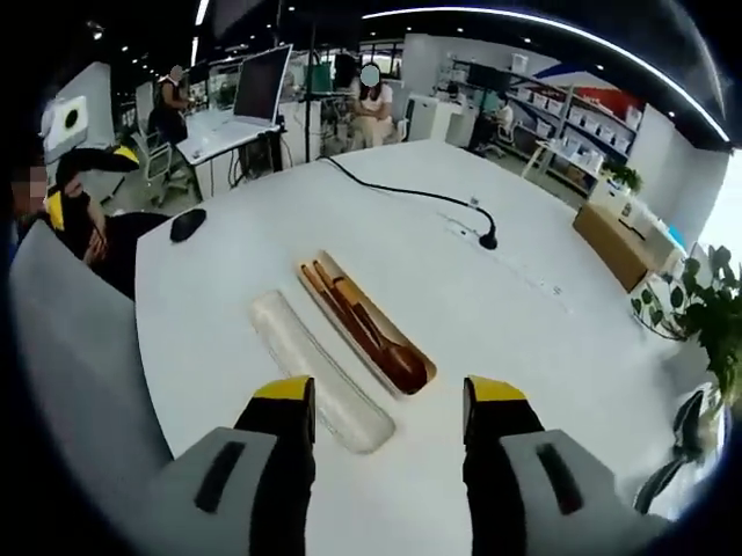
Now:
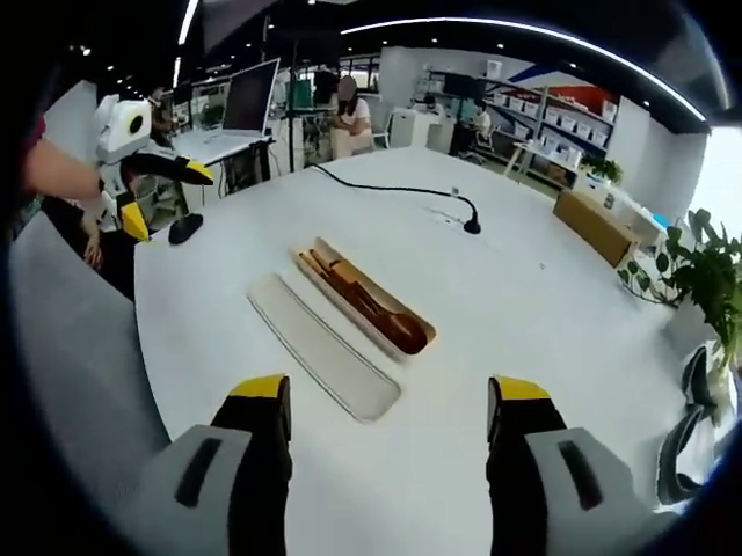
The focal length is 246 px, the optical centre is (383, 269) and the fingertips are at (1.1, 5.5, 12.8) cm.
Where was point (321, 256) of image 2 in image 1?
[325, 270]
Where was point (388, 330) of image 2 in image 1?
[388, 366]
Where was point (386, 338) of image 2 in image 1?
[385, 375]
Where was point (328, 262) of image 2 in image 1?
[332, 277]
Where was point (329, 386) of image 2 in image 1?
[326, 419]
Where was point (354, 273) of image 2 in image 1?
[356, 294]
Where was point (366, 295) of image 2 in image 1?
[369, 321]
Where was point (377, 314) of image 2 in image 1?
[378, 344]
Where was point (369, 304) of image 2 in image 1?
[371, 331]
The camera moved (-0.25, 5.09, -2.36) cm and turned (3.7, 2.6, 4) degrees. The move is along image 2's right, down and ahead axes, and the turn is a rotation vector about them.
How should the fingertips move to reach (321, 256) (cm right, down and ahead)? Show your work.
Match in image 1: (325, 270)
Lens distortion: small
Corrected for the turn = (325, 270) rotated by (-3.7, -2.6, -4) degrees = (314, 291)
Disparity in y = 291 − 256 = 35 px
Pixels from centre = 291 − 269 = 22 px
Depth = (focal length × move down − pixels from centre × move ahead) / disparity = (246 × 5.09 − 22 × (-2.36)) / 35 = (1252.14 − (-51.92)) / 35 = 1304.06 / 35 = 37.3 cm
Right of the camera ≈ -9.7 cm
Down from the camera ≈ -2.1 cm
From the fingertips = (right, down, depth) − fingertips = (-9.7, -2.1, 37.3) − (1.1, 5.5, 12.8) = (-10.8, -7.6, 24.5) cm
Would the fingertips close on that exact spot? no
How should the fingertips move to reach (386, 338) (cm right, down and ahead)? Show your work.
Match in image 1: (385, 375)
Lens distortion: too large to triangulate
Depth ≈ 25.2 cm
Right of the camera ≈ 0.3 cm
Down from the camera ≈ 7.3 cm
From the fingertips = (right, down, depth) − fingertips = (0.3, 7.3, 25.2) − (1.1, 5.5, 12.8) = (-0.8, 1.8, 12.4) cm
Would the fingertips close on that exact spot? no
